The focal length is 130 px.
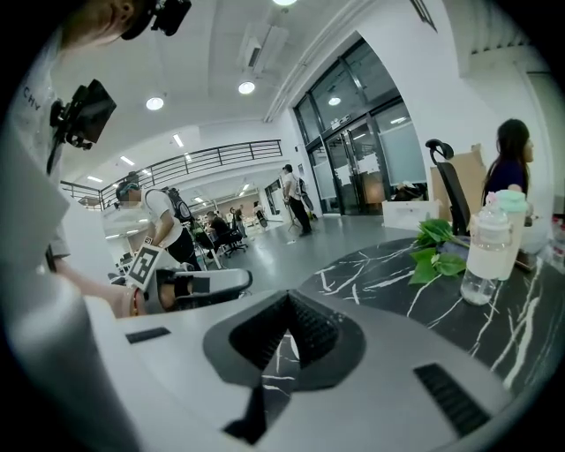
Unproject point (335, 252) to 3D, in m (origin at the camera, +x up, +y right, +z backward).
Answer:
(-0.453, 0.817, -2.123)

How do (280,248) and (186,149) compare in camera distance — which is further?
(186,149)

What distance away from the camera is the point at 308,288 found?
37.5 cm

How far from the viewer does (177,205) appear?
1277mm

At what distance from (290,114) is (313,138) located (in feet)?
4.49

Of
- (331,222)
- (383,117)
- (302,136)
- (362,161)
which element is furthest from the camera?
(302,136)

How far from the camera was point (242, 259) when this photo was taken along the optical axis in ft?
9.48

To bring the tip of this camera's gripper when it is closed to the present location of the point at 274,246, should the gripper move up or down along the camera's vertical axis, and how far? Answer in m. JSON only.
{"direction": "down", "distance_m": 0.469}

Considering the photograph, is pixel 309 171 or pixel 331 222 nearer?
pixel 331 222

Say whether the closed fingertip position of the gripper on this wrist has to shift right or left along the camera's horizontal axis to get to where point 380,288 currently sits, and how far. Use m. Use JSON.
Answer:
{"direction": "right", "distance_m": 0.248}

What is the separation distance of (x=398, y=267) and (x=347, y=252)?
1.82m

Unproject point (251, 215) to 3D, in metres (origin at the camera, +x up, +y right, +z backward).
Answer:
(0.363, -1.402, -5.301)

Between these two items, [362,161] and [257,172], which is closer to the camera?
[362,161]

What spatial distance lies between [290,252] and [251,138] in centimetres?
482.6

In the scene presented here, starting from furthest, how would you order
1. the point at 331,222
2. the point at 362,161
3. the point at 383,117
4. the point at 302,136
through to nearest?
the point at 302,136 > the point at 331,222 > the point at 362,161 > the point at 383,117

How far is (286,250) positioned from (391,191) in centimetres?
284.0

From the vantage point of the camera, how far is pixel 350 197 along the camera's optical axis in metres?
3.81

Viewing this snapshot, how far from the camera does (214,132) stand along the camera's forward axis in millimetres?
4219

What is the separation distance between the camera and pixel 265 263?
2.41m

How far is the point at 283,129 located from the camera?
4.81 metres

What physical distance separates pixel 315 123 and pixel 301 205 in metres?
3.24

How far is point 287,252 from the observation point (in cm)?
262.6

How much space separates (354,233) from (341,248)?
27.00 inches

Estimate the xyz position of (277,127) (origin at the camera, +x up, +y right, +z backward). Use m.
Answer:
(4.252, -0.357, -5.083)

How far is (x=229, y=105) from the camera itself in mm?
3830

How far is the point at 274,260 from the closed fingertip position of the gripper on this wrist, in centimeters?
241.7

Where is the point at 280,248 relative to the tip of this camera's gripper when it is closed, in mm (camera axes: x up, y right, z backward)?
(-477, -116, -2840)
